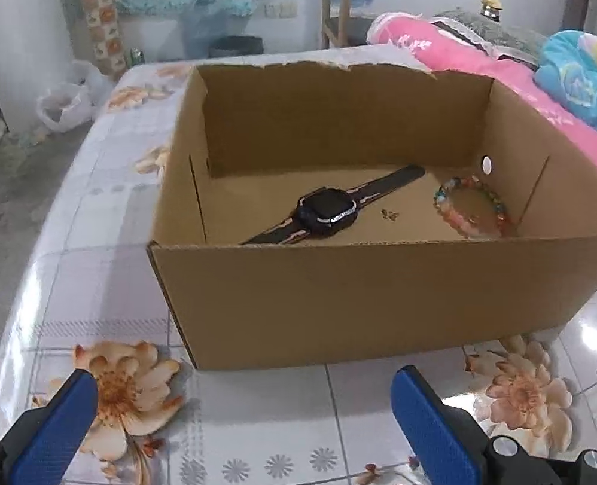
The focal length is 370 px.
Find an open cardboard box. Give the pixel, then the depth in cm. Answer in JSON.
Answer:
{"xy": [363, 304], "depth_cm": 17.1}

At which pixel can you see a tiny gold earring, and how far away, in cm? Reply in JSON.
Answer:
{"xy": [391, 214], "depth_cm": 32.2}

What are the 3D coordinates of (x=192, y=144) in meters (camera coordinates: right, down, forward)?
(-0.071, -0.068, 0.239)

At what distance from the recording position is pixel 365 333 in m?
0.194

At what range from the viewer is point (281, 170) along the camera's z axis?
360 millimetres

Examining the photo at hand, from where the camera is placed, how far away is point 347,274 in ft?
0.500

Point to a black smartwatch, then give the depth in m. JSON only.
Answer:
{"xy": [327, 211], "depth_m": 0.298}

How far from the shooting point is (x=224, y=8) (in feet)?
5.574

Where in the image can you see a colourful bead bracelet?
(474, 205)

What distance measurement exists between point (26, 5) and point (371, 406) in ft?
6.418

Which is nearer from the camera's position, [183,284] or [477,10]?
[183,284]

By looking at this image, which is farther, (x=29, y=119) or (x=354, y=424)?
(x=29, y=119)

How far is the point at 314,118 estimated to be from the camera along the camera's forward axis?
337mm

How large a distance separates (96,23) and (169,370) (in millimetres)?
1978

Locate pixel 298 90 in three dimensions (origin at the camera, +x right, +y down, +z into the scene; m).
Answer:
(0.004, -0.138, 0.314)

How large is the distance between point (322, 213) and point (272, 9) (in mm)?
1984

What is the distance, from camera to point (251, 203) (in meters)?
0.324

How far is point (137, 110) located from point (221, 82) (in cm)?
24.9

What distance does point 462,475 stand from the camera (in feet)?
0.212

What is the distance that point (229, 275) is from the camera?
0.145 metres

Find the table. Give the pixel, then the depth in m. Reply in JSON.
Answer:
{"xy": [273, 459], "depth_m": 0.178}

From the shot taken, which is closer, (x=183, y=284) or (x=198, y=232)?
(x=183, y=284)
